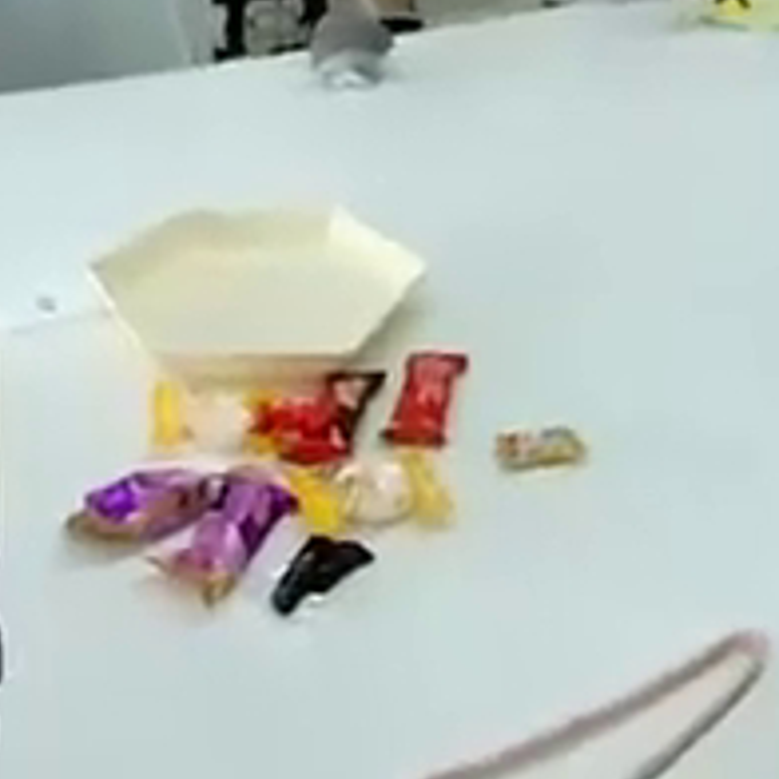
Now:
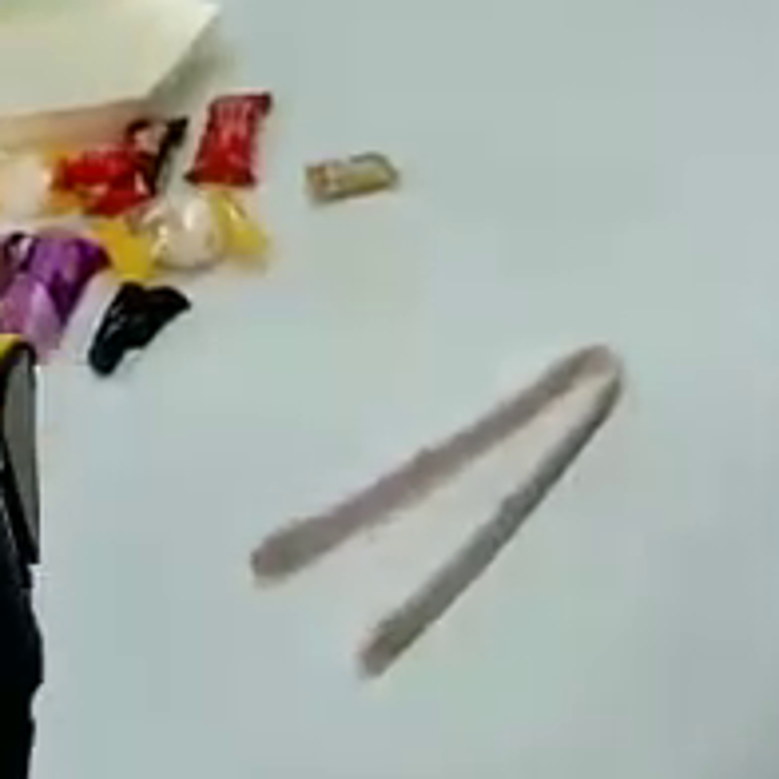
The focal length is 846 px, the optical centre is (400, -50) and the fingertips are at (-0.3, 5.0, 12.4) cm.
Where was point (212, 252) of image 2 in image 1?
[400, 511]
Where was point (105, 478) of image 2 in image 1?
[276, 708]
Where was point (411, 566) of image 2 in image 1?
out of view
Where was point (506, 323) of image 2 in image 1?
[667, 602]
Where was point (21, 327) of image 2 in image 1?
[210, 564]
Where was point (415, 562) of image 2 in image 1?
out of view
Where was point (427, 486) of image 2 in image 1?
[574, 743]
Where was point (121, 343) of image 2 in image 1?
[303, 587]
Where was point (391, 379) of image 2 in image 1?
[556, 647]
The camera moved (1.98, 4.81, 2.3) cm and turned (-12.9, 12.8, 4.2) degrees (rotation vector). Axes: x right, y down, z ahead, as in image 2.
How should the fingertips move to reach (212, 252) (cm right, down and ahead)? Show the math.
Match in image 1: (400, 511)
Lens distortion: too large to triangulate
Estimated depth ≈ 33.5 cm
Right of the camera ≈ -7.9 cm
Down from the camera ≈ 12.8 cm
From the fingertips = (right, down, depth) − fingertips = (-7.9, 12.8, 33.5) − (-0.3, 5.0, 12.4) = (-7.6, 7.8, 21.1) cm
Would the fingertips close on that exact spot? no
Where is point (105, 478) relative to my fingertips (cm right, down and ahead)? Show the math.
Match in image 1: (276, 708)
Lens distortion: too large to triangulate
Estimated depth ≈ 22.6 cm
Right of the camera ≈ -9.7 cm
Down from the camera ≈ 17.4 cm
From the fingertips = (right, down, depth) − fingertips = (-9.7, 17.4, 22.6) − (-0.3, 5.0, 12.4) = (-9.4, 12.4, 10.2) cm
Would the fingertips close on that exact spot? no
